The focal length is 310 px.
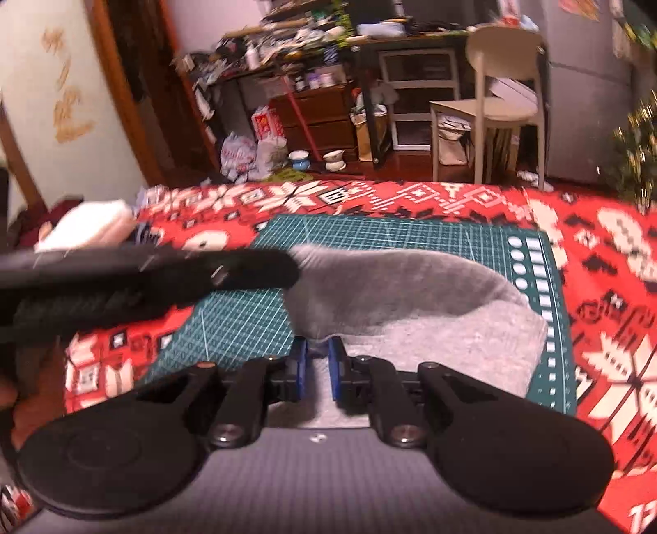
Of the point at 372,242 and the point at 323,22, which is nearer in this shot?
the point at 372,242

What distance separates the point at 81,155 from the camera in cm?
123.5

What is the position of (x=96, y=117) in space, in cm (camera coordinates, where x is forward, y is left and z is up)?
(124.1, 128.0, 89.0)

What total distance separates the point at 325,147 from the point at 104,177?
133.1 centimetres

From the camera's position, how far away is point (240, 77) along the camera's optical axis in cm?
169.4

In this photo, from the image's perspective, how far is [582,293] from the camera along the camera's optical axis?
0.618 feet

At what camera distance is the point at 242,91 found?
75.62 inches

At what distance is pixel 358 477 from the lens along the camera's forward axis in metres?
0.05

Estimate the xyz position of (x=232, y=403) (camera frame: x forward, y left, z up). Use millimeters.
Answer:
(66, 20, -31)

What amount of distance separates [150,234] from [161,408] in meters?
0.41

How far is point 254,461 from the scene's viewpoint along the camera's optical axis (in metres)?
0.05

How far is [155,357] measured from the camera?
0.699 feet

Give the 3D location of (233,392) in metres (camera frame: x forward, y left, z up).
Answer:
(0.071, 0.022, -0.030)

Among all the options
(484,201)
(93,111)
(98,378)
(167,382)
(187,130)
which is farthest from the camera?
(187,130)

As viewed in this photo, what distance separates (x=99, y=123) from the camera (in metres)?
1.27

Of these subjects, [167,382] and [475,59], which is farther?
[475,59]

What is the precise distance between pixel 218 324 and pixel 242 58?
6.755ft

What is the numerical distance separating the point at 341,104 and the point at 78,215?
1517 millimetres

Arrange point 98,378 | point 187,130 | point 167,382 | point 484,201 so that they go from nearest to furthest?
point 167,382 < point 98,378 < point 484,201 < point 187,130

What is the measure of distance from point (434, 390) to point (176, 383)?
6.8 centimetres

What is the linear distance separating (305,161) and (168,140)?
1.44 metres

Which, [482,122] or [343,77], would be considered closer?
[482,122]

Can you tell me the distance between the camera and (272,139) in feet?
5.79
